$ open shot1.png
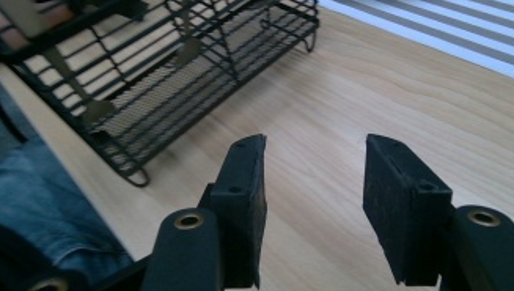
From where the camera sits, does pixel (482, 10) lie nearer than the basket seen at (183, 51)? nope
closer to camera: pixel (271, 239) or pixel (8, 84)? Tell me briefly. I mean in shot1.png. Going with pixel (271, 239).
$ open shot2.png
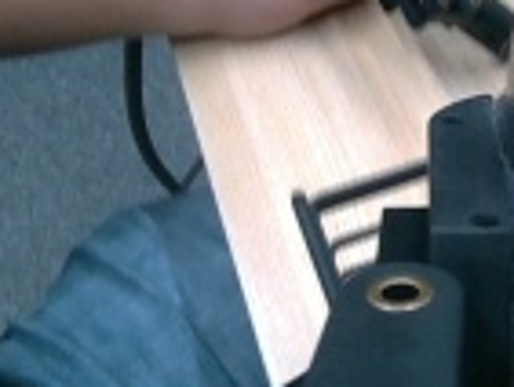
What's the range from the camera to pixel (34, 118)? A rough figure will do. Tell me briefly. 136 cm.
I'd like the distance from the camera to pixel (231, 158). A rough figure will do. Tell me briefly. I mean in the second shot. 37 cm.
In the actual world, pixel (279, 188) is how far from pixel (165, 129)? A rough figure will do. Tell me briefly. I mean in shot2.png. About 93 cm.
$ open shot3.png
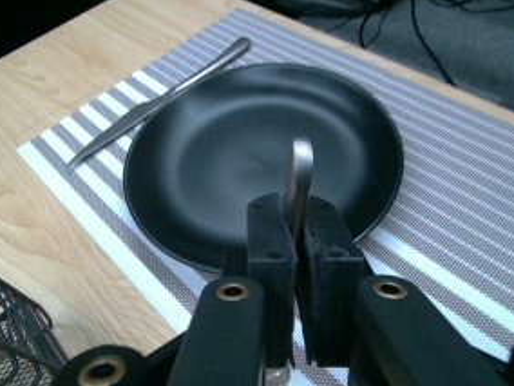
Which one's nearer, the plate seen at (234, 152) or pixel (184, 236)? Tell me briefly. That would be pixel (184, 236).
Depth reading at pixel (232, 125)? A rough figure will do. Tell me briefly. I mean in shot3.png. It's 35 cm away.
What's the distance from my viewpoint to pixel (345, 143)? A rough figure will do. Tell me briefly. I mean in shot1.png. It's about 25 cm away.
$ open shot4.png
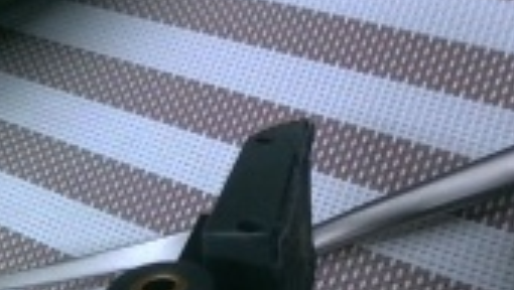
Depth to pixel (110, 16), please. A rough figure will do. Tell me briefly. Close to 17 cm.
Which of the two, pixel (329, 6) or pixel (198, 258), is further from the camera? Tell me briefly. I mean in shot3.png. pixel (329, 6)
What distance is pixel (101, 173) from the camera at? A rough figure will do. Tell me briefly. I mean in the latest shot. Approximately 15 cm.
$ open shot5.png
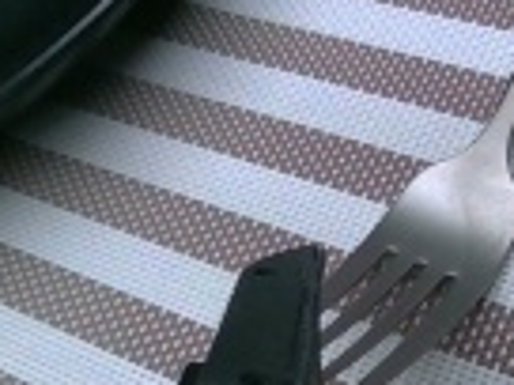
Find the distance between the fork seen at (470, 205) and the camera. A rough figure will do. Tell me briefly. About 14 cm.
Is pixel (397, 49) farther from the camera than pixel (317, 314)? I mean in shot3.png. yep
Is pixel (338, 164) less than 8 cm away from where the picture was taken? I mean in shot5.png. nope
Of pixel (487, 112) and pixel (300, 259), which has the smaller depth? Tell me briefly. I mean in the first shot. Pixel (300, 259) is nearer the lens.
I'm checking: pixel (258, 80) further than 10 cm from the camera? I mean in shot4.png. yep
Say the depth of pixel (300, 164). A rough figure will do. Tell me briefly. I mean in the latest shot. Approximately 16 cm.
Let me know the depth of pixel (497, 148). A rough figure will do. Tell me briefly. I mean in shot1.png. Maybe 22 cm.
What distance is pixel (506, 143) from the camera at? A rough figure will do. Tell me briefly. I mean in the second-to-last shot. 12 cm from the camera.
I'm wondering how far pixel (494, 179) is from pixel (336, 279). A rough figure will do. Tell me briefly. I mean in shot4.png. Around 4 cm, point to point.
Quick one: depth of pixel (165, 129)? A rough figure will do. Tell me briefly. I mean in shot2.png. Pixel (165, 129) sits about 127 cm away.
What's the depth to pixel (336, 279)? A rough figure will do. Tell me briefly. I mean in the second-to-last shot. It's roughly 12 cm from the lens.
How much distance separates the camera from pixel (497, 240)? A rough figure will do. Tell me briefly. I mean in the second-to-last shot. 11 cm.
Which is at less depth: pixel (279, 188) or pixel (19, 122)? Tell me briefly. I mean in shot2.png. Pixel (279, 188) is closer.
